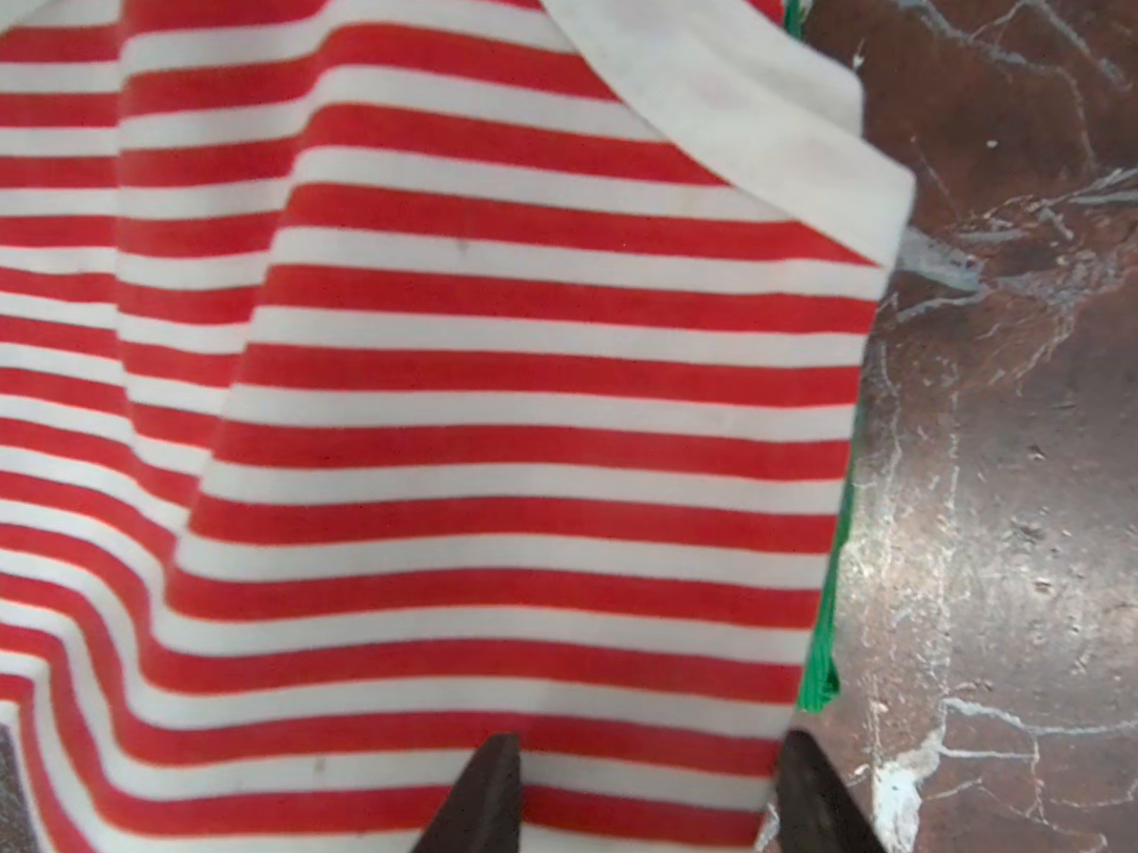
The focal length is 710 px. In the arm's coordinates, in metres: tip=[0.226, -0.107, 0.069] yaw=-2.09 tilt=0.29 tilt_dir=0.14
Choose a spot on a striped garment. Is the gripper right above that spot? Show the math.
Striped garment: pixel (365, 220)
Where the gripper would land: (645, 772)
Gap right in the image ≈ -0.040 m
Gap up in the image ≈ 0.068 m
Image right, in the arm's axes = (cos(yaw), sin(yaw)) = (cos(-2.09), sin(-2.09)) = (-0.496, -0.868)
Image up, in the arm's axes = (-sin(yaw), cos(yaw)) = (0.868, -0.496)
Move = gap right × image right + gap up × image up = -0.040 × (-0.496, -0.868) + 0.068 × (0.868, -0.496) = (0.079, 0.001) m
New position = tip + move = (0.226, -0.107) + (0.079, 0.001) = (0.305, -0.106) m
Distance to move = √(0.079² + 0.001²) = 0.079 m
Lined up (within 0.02 m)? 0.079 ≥ 0.02, so no
